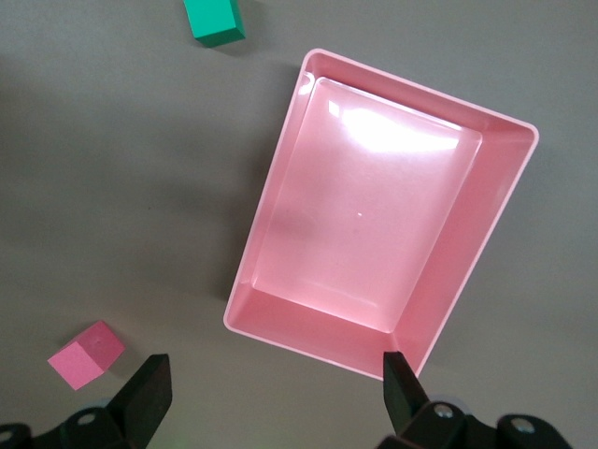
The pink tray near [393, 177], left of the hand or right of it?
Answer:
Right, judging by the image.
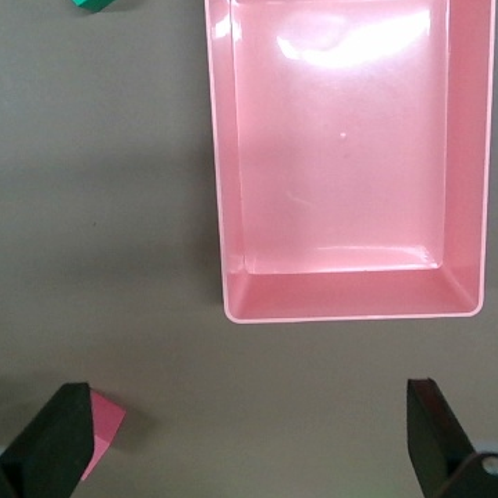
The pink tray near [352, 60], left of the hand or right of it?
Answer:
Right, judging by the image.
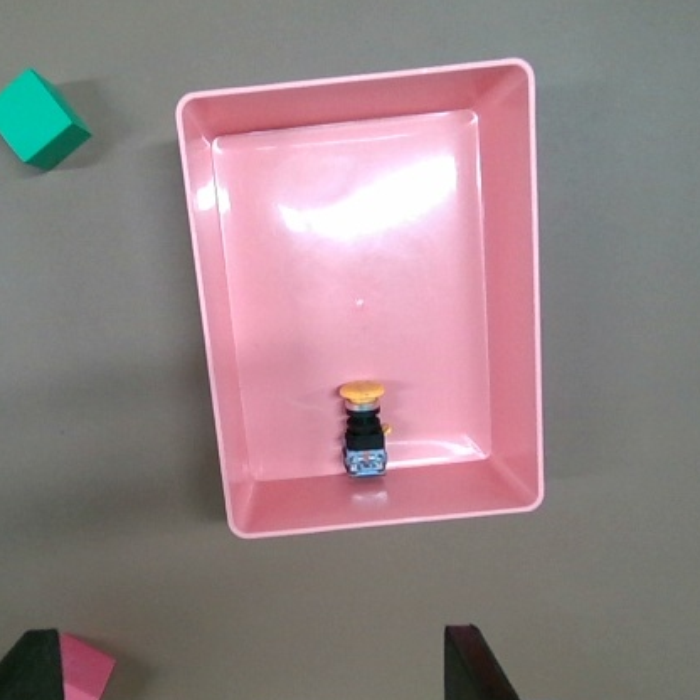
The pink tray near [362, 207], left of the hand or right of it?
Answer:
Right, judging by the image.
